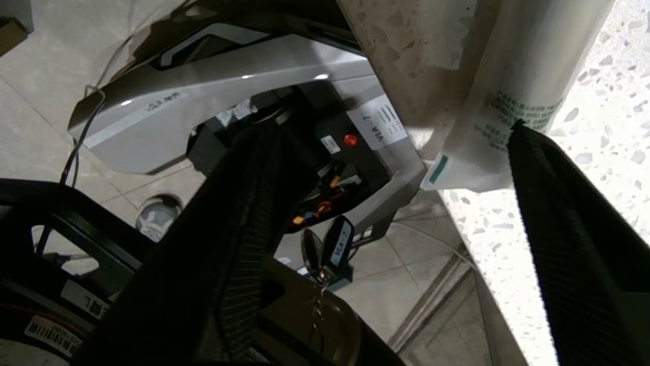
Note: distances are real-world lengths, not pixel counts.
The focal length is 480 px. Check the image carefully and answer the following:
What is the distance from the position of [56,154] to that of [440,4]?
1.376 m

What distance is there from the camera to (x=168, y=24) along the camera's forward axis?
1.022 meters

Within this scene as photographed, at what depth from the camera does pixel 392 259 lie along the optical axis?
1483mm

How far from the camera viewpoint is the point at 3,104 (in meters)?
1.202

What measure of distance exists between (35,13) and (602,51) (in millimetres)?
1179

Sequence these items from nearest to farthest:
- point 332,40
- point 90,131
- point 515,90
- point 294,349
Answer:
1. point 515,90
2. point 294,349
3. point 332,40
4. point 90,131

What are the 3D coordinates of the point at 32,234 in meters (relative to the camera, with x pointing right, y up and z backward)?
(-0.134, -0.023, -0.231)

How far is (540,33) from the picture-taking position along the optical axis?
0.116 meters

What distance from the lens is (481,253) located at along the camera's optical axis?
19.2 cm

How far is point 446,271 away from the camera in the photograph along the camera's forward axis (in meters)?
1.504

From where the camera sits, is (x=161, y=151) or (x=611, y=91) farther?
(x=161, y=151)

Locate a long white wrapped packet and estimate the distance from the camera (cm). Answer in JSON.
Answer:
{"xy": [548, 22], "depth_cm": 11.4}

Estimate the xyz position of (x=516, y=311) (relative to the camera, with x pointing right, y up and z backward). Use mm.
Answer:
(85, -57, -213)

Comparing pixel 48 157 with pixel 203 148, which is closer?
pixel 203 148

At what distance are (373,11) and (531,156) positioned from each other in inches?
2.32

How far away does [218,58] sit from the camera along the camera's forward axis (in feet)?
2.761

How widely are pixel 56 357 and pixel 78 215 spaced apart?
2.40 inches

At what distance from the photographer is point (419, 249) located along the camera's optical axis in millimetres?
1463
